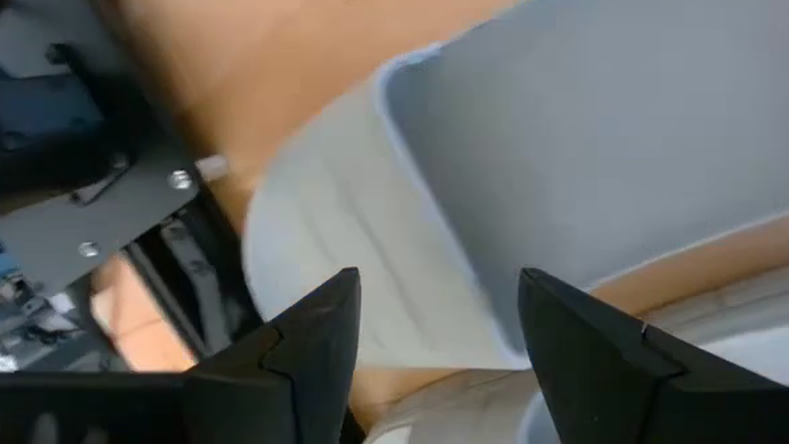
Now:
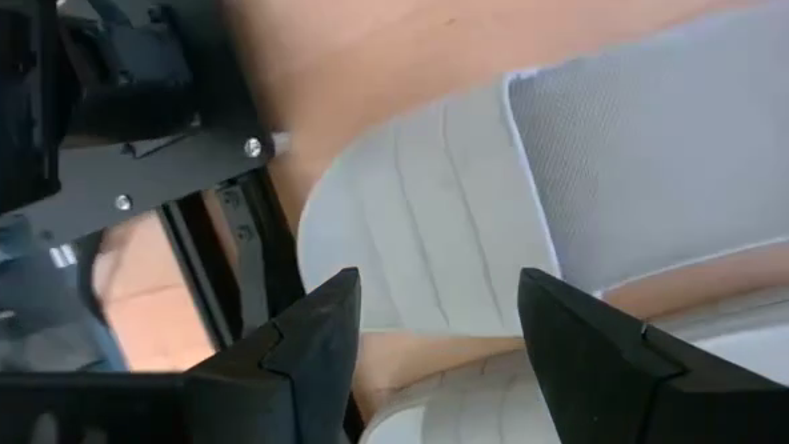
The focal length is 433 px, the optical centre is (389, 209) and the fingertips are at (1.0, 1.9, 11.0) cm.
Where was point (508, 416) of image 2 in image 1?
[485, 434]
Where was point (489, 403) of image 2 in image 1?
[469, 421]
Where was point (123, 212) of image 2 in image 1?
[92, 258]
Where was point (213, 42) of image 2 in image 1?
[117, 73]
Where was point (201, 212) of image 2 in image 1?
[163, 248]
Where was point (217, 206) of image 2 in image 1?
[169, 242]
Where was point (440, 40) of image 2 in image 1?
[346, 21]
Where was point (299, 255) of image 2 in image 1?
[251, 284]
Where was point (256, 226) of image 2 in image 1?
[207, 259]
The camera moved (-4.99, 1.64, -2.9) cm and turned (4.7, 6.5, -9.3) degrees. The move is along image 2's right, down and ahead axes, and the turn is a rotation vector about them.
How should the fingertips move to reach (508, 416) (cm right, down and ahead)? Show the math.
Same point in image 1: (485, 434)
Lens distortion: small
With the camera's turn undone = (485, 434) rotated by (-4.7, -6.5, 9.3) degrees = (397, 487)
Parallax in x = 397 - 508 = -111 px
Pixels from centre = 397 - 389 = 8 px
Depth = (focal length * move right - pixels from centre * move ahead) / parallax = (433 * (-4.99) - 8 * (-2.9)) / (-111) = (-2160.67 - (-23.2)) / (-111) = -2137.47 / (-111) = 19.3 cm
Right of the camera = (x - centre x) * depth / focal length = (508 - 389) * 19.3 / 433 = 5.3 cm
Down from the camera = (y - centre y) * depth / focal length = (416 - 209) * 19.3 / 433 = 9.2 cm
Offset = (right, down, depth) - fingertips = (5.3, 9.2, 19.3) - (1.0, 1.9, 11.0) = (4.3, 7.3, 8.3) cm
Would closing now pinch that exact spot? no
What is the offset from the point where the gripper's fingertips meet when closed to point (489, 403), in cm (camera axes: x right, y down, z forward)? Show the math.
Same point in image 1: (469, 421)
Lens distortion: small
With the camera's turn undone = (469, 421) rotated by (-4.7, -6.5, 9.3) degrees = (382, 471)
Parallax in x = 382 - 489 = -107 px
Pixels from centre = 382 - 389 = -7 px
Depth = (focal length * move right - pixels from centre * move ahead) / parallax = (433 * (-4.99) - (-7) * (-2.9)) / (-107) = (-2160.67 - 20.3) / (-107) = -2180.97 / (-107) = 20.4 cm
Right of the camera = (x - centre x) * depth / focal length = (489 - 389) * 20.4 / 433 = 4.7 cm
Down from the camera = (y - centre y) * depth / focal length = (403 - 209) * 20.4 / 433 = 9.1 cm
Offset = (right, down, depth) - fingertips = (4.7, 9.1, 20.4) - (1.0, 1.9, 11.0) = (3.7, 7.2, 9.4) cm
Would closing now pinch that exact spot? no
